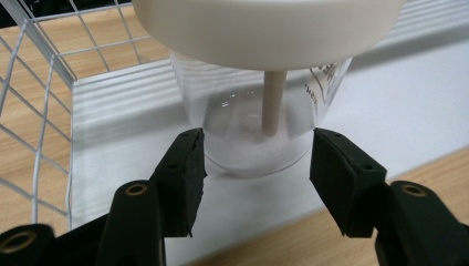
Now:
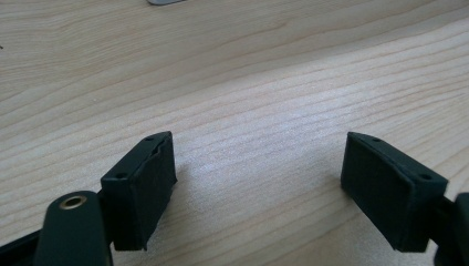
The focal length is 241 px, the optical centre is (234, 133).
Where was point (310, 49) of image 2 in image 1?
out of view
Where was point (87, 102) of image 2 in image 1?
out of view
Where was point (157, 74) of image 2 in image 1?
out of view
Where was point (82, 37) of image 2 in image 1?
out of view
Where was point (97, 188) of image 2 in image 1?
on the gripper
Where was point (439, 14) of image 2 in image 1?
out of view
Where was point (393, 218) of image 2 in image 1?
on the gripper
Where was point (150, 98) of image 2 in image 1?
out of view
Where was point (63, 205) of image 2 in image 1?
on the gripper
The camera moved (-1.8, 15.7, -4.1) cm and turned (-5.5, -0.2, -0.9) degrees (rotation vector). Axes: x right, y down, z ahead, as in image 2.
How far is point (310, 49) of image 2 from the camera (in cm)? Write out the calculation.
In image 1: out of view, so can't triangulate
Depth ≈ 14.4 cm
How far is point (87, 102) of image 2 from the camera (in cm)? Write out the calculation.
In image 1: out of view, so can't triangulate
Depth ≈ 12.5 cm
